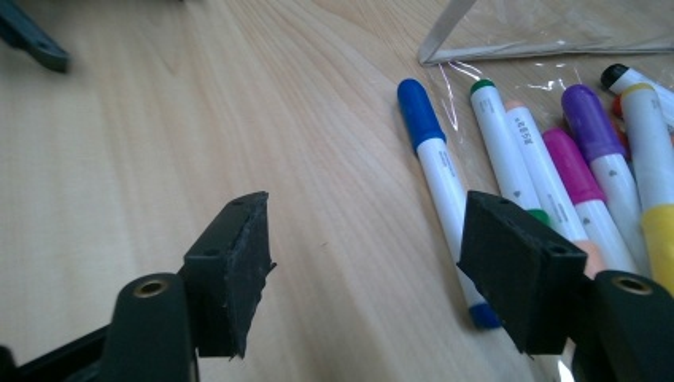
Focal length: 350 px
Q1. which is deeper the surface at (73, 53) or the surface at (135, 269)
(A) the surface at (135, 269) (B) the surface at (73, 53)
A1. (B)

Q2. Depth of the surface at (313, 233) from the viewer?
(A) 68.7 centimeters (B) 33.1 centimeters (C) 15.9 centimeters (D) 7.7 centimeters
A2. (C)

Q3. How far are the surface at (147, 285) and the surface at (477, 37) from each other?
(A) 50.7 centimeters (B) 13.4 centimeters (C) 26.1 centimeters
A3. (C)

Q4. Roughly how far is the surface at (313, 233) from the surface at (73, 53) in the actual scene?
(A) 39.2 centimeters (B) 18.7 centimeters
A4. (B)

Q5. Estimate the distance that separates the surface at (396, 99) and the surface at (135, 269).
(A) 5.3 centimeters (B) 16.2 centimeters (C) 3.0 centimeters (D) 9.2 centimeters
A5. (B)

